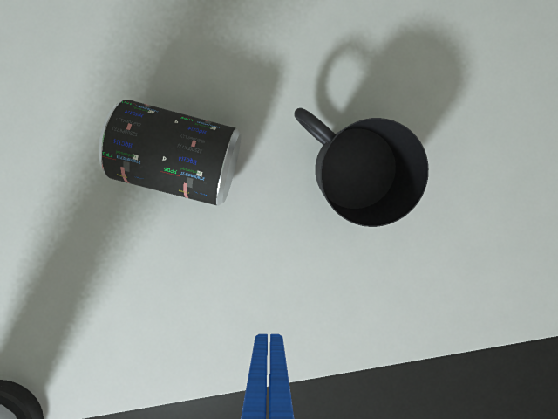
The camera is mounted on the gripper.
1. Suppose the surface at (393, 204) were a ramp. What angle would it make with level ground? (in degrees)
87 degrees
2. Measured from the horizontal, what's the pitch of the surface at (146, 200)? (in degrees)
0 degrees
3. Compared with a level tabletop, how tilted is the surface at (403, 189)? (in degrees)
87 degrees
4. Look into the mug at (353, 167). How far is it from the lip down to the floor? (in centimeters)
7 cm
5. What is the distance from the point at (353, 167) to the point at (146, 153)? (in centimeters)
20 cm
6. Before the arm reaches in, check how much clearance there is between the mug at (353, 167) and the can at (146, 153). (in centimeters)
5 cm
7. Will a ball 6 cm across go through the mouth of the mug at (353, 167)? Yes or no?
yes
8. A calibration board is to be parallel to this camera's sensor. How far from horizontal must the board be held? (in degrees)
9 degrees
